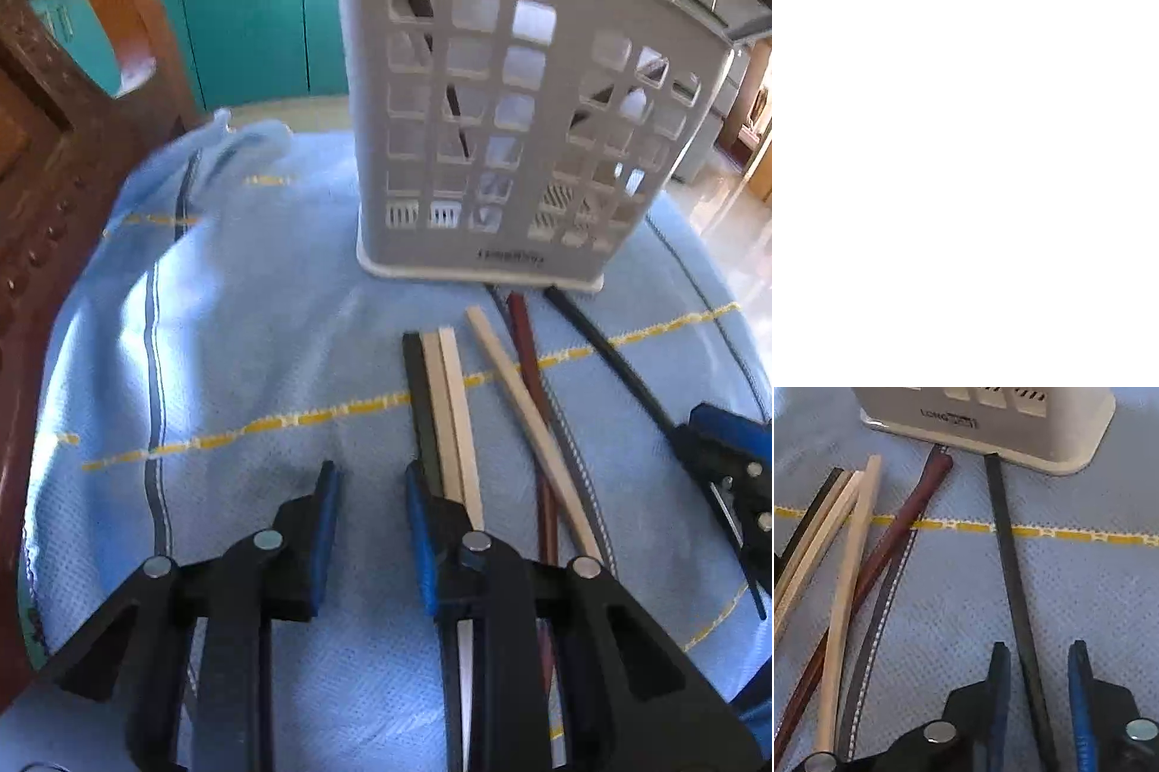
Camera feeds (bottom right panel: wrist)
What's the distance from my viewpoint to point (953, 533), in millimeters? 168 millimeters.
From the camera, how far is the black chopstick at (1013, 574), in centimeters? 15.1 centimeters.
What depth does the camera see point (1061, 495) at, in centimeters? 16.5 centimeters.
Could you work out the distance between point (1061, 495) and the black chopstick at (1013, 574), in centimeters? 4.2 centimeters.
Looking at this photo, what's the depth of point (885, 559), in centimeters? 16.9 centimeters.
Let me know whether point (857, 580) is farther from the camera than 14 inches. Nope.
